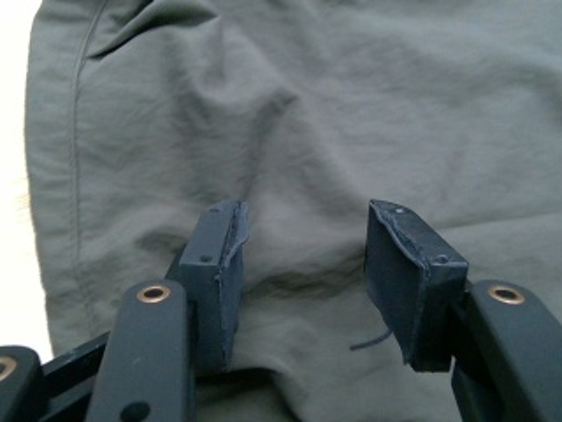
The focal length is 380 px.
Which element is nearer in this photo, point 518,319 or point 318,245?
point 518,319

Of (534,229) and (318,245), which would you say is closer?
(318,245)

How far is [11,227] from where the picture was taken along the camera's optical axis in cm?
11.6

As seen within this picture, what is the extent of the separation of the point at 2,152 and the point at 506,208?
0.627 ft

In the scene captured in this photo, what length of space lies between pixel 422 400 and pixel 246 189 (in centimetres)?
9.1

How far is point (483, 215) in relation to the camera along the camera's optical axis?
0.154 metres

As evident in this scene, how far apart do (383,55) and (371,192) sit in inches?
2.83

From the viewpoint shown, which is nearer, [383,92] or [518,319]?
[518,319]

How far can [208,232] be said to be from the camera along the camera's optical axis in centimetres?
8.5

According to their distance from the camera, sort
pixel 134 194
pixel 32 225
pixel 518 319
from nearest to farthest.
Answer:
pixel 518 319 < pixel 32 225 < pixel 134 194

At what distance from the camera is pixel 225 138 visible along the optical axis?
149 millimetres

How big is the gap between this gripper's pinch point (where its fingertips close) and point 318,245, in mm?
18

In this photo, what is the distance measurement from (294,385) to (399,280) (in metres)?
0.049

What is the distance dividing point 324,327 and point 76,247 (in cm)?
8.2

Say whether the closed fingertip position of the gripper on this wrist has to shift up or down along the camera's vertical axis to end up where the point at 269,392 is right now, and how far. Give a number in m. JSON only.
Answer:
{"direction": "down", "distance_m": 0.046}

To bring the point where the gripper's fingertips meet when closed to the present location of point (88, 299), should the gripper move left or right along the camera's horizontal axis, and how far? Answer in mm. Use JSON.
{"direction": "left", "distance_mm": 62}

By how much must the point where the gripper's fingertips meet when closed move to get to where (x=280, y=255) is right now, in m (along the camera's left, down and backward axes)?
(0.007, 0.007, -0.012)

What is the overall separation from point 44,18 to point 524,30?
0.229m

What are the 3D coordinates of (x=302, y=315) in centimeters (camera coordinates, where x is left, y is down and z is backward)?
(-0.7, 3.5, -12.7)

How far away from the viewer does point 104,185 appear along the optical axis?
13.4 cm

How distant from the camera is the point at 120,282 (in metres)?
0.114

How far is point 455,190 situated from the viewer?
156 mm

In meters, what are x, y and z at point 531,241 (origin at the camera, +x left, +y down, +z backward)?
(-0.097, 0.012, -0.149)

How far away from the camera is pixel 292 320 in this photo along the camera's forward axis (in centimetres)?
12.5

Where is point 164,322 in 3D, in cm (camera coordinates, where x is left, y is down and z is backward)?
(1.9, 1.8, -6.3)

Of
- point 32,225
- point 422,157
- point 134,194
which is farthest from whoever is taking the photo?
point 422,157

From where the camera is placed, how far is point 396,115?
17.0 centimetres
